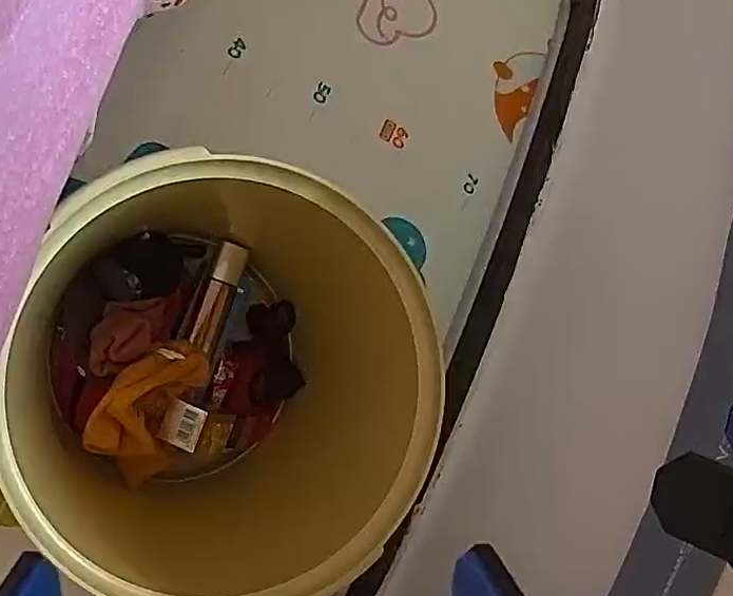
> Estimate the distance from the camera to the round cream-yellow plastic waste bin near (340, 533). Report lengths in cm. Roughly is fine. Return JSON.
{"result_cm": 42}
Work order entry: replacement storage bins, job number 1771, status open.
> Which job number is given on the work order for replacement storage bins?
1771
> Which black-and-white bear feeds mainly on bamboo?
The giant panda
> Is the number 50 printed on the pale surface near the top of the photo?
Yes, it is.
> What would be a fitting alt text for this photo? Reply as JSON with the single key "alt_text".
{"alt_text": "Looking down into a round cream-yellow bin holding crumpled cloths and small items, beside a mat printed with numbers"}
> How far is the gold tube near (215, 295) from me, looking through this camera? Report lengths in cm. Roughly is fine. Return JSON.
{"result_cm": 56}
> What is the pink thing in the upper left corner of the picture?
It is a sheet of pink material with a speckled, foam-like look.
